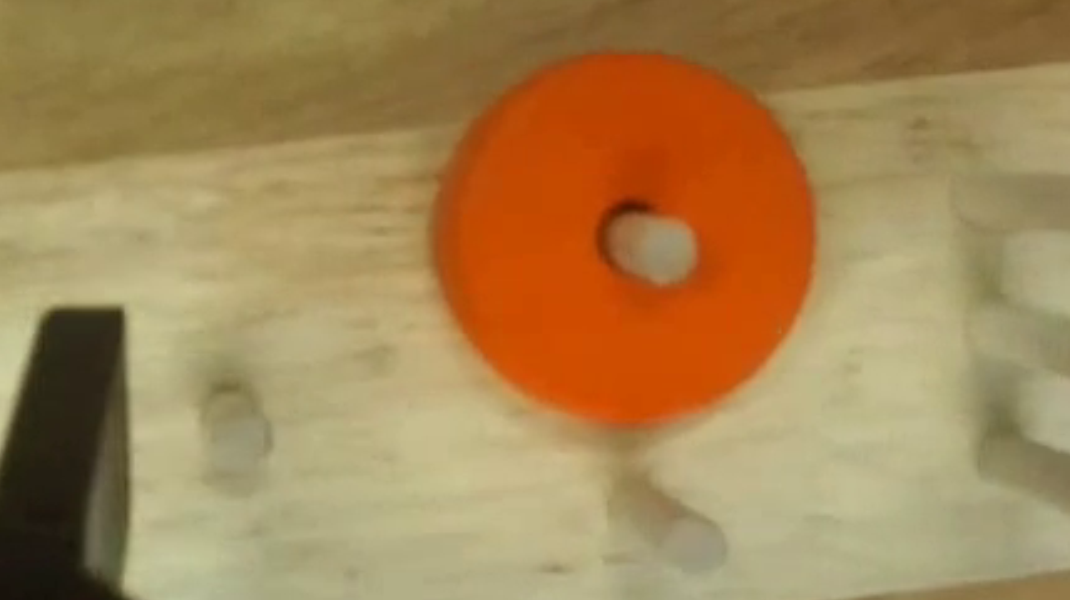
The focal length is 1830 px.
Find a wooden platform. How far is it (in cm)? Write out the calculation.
Location: (414, 543)
Edges: (892, 83), (947, 583)
Size in pixels = sqrt((947 - 892)^2 + (583 - 83)^2) = 503 px
True size ≈ 5.6 cm
Depth = focal length * true size / size in pixels = 1830 * 5.6 / 503 = 20.4 cm
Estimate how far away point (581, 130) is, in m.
0.187
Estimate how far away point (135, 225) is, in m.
0.192
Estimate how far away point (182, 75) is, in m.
0.194
